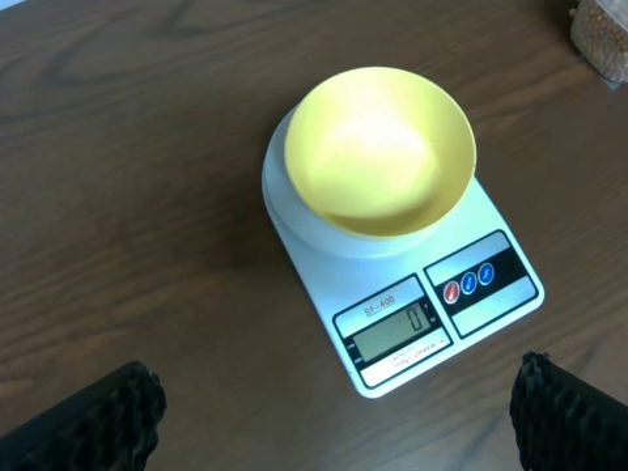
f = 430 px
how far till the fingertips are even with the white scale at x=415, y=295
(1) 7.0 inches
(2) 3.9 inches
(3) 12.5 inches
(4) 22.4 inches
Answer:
(1) 7.0 inches
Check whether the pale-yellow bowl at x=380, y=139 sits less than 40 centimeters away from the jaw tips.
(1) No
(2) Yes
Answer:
(2) Yes
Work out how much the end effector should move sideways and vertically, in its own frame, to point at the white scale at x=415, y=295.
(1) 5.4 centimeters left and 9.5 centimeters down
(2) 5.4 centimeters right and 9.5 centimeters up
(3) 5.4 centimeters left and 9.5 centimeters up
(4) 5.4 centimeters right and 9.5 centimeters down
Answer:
(4) 5.4 centimeters right and 9.5 centimeters down
